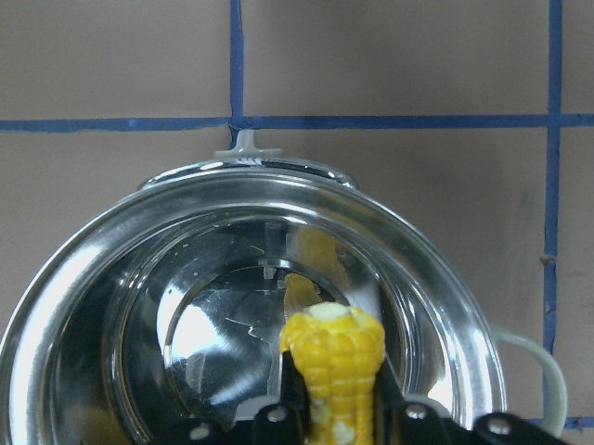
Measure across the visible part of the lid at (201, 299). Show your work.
Physical size ≈ 20.5 cm
Edges: (17, 309), (466, 287)
Apparent size = √((466 − 17)² + (309 − 287)²) = 450 px
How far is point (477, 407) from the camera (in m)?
0.206
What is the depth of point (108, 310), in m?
0.241
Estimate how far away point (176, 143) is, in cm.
32.6
